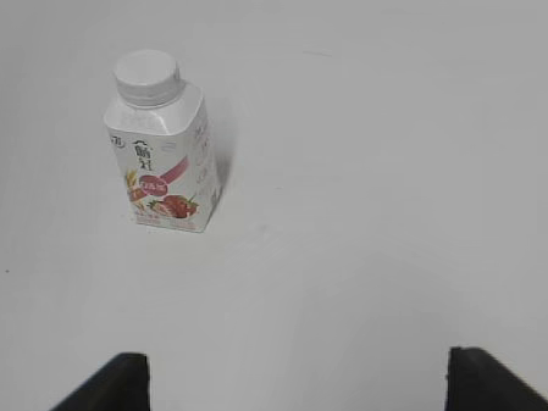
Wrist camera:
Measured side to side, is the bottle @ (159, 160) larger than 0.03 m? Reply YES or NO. YES
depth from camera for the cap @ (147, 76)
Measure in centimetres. 36.0 cm
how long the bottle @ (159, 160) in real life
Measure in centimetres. 12.9 cm
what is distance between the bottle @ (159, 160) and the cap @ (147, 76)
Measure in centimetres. 5.2 cm
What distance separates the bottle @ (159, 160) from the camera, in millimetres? 385 mm
